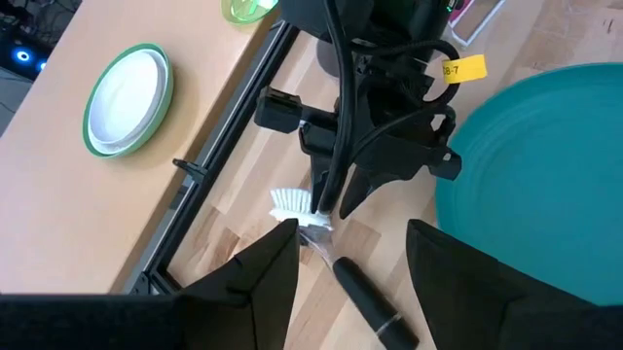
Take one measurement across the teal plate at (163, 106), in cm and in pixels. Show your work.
Actual span: about 25.1 cm
Edge pixels: (98, 157), (160, 46)
Apparent span = sqrt((160 - 98)^2 + (157 - 46)^2) = 127 px
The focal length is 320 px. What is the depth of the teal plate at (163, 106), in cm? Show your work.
Depth = focal length * actual span / apparent span = 320 * 25.1 / 127 = 63.2 cm
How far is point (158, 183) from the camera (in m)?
0.573
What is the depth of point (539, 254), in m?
0.295
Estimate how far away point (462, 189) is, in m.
0.334
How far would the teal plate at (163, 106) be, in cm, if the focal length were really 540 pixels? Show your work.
Depth = focal length * actual span / apparent span = 540 * 25.1 / 127 = 106.7 cm
